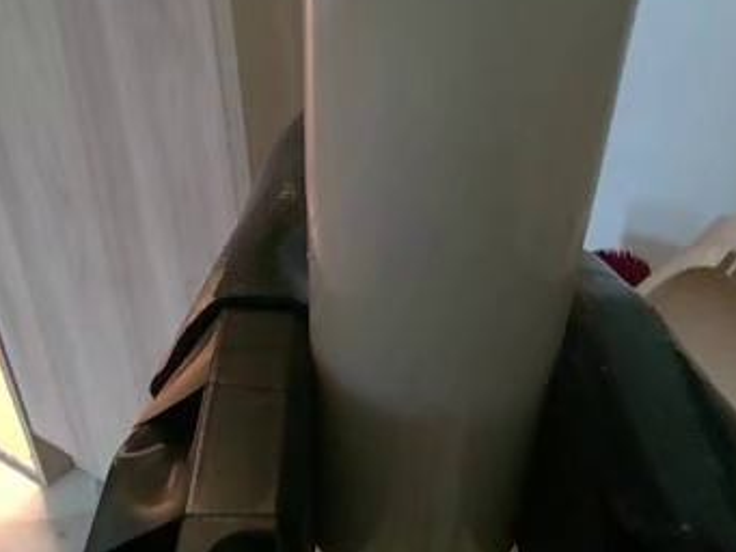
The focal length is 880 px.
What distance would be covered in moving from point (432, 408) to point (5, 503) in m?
1.098

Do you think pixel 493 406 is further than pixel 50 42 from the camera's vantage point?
No

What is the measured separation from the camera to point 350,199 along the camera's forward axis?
0.205 feet

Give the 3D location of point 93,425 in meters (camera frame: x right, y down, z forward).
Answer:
(-0.281, 0.153, 0.908)

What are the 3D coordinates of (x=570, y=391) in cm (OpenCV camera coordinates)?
(1.6, 0.9, 6.8)

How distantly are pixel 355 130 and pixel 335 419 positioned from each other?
27 millimetres

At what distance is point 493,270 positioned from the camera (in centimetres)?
6.3

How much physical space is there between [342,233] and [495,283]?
12mm

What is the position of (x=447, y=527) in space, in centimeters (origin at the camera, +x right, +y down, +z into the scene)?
(0.7, 2.2, 8.1)

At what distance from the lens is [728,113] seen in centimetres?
82.4

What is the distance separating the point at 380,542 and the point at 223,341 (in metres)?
0.027

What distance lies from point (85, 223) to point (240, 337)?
0.709m

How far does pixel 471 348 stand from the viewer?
66 mm

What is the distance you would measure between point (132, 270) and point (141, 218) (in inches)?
2.58

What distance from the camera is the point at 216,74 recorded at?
54.8 centimetres

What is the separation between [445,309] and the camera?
6.4cm

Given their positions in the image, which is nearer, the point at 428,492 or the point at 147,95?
the point at 428,492

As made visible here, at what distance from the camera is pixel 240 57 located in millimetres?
532

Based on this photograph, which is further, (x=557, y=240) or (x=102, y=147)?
(x=102, y=147)

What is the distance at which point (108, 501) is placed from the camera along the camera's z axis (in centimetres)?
6.3

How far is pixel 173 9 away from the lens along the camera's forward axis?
53.8 centimetres
